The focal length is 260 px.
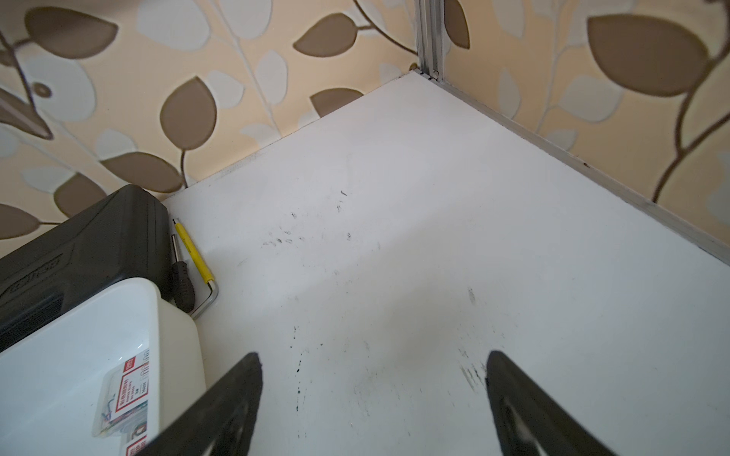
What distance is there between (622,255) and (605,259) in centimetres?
1.4

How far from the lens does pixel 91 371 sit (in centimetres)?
25.3

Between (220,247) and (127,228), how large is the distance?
10.3cm

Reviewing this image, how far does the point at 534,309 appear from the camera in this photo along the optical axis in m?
0.208

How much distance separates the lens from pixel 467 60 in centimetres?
44.7

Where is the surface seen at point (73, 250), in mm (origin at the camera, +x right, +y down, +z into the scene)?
(-357, 31, 305)

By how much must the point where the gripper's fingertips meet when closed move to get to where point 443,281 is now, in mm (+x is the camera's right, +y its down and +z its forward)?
(68, 0, 144)

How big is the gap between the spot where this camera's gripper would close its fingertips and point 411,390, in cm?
12.6

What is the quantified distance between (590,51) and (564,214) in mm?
172

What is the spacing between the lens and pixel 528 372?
0.606ft

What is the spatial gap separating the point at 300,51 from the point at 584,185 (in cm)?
44.1

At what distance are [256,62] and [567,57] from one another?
0.432 m

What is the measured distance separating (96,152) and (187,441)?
51.5cm

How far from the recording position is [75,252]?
302mm

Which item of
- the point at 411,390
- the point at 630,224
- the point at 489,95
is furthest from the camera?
the point at 489,95

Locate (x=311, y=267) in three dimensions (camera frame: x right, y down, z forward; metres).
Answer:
(-0.066, 0.046, 0.286)

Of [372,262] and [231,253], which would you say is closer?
[372,262]

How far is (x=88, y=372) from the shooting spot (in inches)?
9.89

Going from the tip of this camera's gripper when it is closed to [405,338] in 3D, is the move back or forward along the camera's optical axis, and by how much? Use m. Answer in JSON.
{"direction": "forward", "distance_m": 0.123}

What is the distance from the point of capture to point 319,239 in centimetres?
30.8

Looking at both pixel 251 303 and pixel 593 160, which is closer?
pixel 251 303

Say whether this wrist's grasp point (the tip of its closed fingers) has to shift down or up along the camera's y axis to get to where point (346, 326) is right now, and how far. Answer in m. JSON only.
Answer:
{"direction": "down", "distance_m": 0.038}

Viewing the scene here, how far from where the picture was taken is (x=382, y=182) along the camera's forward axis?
13.29 inches

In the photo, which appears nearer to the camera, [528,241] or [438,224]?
[528,241]

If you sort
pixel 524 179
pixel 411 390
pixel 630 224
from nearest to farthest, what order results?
pixel 411 390, pixel 630 224, pixel 524 179

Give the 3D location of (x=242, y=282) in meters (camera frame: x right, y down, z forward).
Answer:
(-0.151, 0.064, 0.299)

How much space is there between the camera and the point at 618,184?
11.96 inches
